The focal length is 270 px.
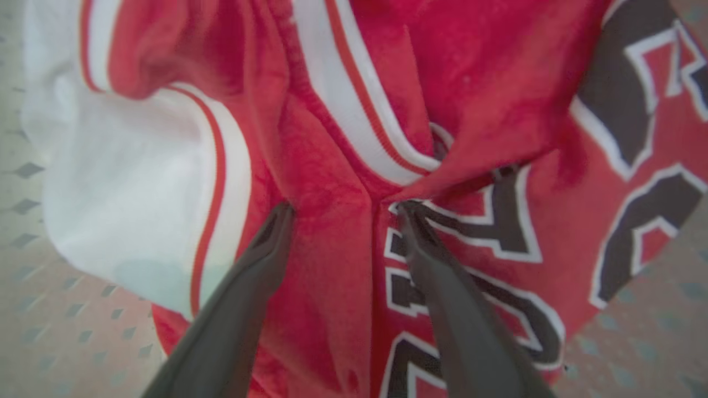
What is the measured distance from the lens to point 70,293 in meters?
0.107

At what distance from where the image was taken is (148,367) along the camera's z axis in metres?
0.121

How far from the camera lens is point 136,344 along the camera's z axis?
12.4 centimetres

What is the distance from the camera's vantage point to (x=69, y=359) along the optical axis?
0.100 m

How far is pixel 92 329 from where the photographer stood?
0.112m

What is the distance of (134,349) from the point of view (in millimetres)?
122
